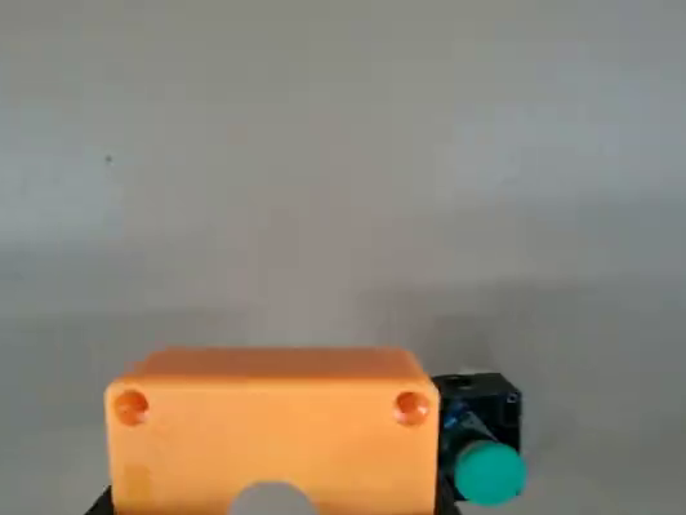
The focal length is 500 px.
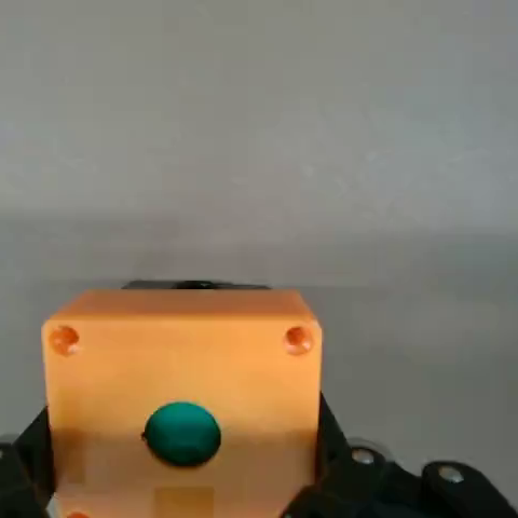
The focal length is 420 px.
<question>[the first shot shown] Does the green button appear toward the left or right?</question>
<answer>right</answer>
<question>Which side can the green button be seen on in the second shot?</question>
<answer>left</answer>
